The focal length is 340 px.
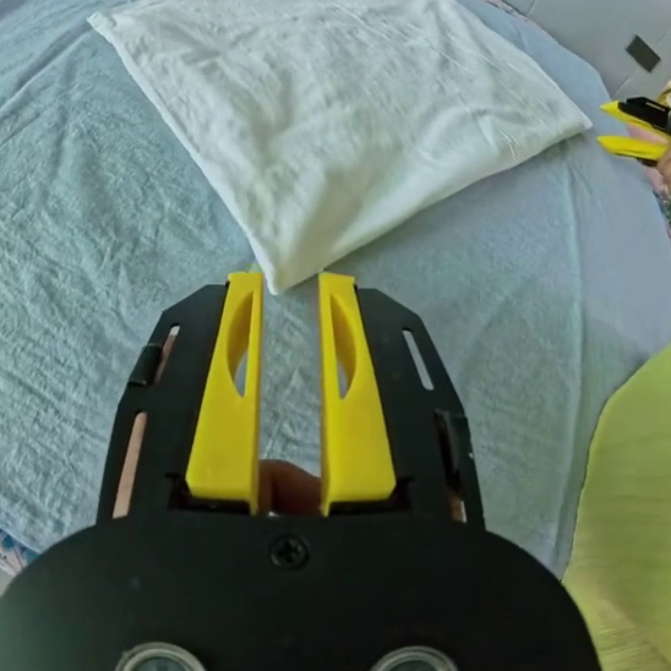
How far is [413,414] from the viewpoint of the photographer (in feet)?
0.265

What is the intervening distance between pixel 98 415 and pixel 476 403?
0.301m

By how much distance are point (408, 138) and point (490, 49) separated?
441mm

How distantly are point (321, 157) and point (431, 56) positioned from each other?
0.345 m

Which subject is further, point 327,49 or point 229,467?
point 327,49

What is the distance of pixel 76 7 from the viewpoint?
0.909 feet

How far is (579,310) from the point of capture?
370 mm

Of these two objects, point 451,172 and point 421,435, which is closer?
point 421,435

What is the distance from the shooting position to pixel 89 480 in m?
0.192

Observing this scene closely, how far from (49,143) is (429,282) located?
402 mm

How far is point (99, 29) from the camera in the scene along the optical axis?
0.894 ft

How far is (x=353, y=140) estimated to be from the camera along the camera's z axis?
1.039ft

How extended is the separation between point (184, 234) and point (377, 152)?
0.212m

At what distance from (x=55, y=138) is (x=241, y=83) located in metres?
0.208

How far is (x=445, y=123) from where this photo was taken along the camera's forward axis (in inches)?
14.67

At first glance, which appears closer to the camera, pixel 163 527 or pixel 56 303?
pixel 163 527

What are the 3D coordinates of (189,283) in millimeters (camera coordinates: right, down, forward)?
(-111, -38, 245)

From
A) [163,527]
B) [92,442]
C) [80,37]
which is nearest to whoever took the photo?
[163,527]

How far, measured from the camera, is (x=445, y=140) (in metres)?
0.360

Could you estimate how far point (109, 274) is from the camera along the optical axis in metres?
0.228

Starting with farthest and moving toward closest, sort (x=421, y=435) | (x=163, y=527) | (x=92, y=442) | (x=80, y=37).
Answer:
(x=80, y=37)
(x=92, y=442)
(x=421, y=435)
(x=163, y=527)

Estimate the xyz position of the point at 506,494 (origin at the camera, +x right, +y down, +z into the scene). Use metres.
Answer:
(0.157, 0.146, 0.283)

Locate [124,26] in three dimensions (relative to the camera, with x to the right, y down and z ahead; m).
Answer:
(-0.268, -0.397, 0.274)
